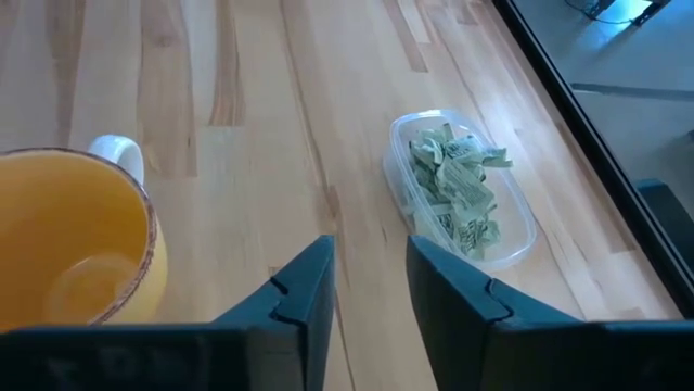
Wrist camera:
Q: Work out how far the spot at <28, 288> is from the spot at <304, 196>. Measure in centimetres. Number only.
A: 18.0
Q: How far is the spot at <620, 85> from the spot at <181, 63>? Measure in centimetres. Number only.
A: 289.6
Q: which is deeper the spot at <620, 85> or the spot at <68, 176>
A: spot at <620, 85>
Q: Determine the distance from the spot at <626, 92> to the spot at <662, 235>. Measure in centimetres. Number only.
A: 255.9
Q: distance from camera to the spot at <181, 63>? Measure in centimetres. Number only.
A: 32.3
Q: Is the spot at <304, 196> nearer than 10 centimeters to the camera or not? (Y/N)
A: N
